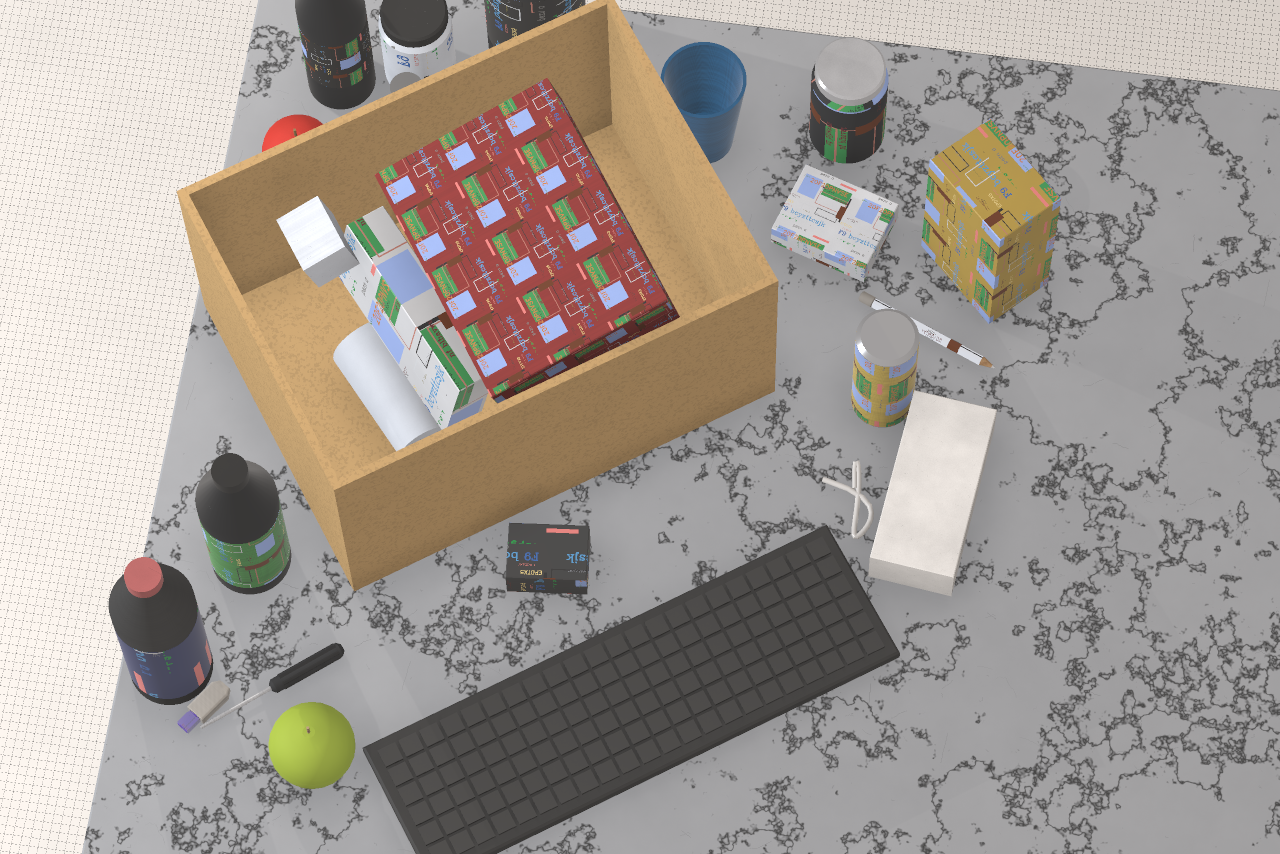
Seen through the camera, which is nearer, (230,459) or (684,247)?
(230,459)

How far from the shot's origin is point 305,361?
12.555ft

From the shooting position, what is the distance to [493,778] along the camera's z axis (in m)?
3.661

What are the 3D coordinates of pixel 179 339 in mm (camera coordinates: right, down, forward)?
(-467, -89, 4509)

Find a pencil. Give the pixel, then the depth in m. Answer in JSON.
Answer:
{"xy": [931, 333], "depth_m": 3.822}

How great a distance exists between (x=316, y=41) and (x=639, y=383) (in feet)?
1.432

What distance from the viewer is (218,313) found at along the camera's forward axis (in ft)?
12.379

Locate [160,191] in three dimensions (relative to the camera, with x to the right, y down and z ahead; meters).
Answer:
(-0.493, -0.242, 4.576)

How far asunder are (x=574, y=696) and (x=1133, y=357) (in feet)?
1.875

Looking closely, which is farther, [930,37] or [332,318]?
[930,37]

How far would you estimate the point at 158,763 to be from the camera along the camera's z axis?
3685 mm

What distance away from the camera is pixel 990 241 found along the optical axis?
12.157 feet

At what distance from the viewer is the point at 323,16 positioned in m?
3.787

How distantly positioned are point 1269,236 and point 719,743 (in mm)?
670

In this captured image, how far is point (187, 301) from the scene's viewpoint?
4.526 m

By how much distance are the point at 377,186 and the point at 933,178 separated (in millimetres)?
475

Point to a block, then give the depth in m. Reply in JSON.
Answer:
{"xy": [317, 241], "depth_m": 3.665}

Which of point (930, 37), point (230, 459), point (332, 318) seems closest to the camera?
point (230, 459)

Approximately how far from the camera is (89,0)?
4667 millimetres
